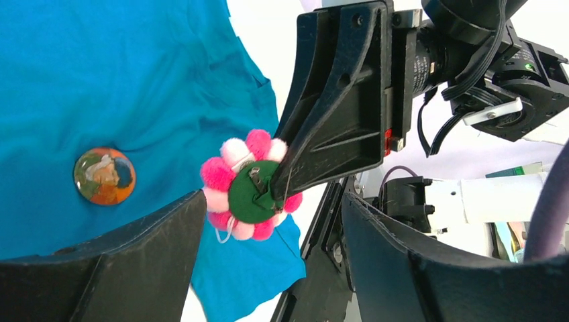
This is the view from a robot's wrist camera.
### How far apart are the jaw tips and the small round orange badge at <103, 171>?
Looks like 14.2 centimeters.

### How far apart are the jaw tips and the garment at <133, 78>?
Looks like 18.0 centimeters.

